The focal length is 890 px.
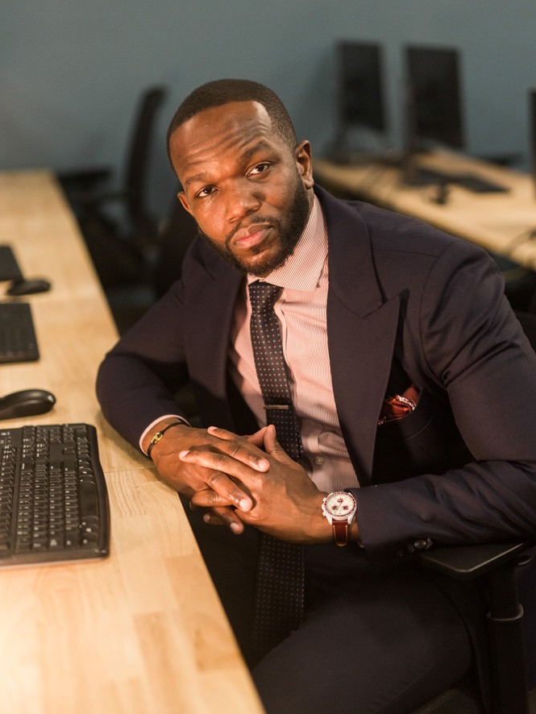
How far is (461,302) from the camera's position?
1.39m

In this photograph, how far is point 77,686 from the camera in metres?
1.01

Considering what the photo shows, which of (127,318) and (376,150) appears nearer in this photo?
(127,318)

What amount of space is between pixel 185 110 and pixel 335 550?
0.83 meters

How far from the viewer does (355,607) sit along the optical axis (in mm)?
1391

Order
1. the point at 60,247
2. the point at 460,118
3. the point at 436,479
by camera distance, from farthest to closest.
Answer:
the point at 460,118, the point at 60,247, the point at 436,479

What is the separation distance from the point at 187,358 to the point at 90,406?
0.23 m

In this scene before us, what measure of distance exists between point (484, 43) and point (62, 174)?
88.7 inches

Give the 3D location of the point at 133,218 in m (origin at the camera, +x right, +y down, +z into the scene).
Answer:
(-0.62, -0.64, 4.11)

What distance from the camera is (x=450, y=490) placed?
132 centimetres

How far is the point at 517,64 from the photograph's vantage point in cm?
464

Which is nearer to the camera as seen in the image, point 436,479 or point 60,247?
point 436,479

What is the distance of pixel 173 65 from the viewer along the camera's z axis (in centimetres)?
441

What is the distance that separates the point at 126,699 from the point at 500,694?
24.6 inches

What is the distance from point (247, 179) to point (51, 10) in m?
3.12

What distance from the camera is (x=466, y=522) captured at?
4.24 ft

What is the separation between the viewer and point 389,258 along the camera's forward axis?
1.50m

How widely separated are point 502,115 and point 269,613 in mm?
3866

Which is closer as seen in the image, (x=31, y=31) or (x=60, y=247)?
(x=60, y=247)

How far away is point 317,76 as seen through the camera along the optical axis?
181 inches

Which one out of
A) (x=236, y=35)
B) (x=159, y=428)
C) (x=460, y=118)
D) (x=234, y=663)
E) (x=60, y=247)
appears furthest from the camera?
(x=236, y=35)

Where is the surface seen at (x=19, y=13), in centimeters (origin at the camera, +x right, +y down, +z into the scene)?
(-116, -161, 417)

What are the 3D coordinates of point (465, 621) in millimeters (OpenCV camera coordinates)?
(301, 404, 1359)
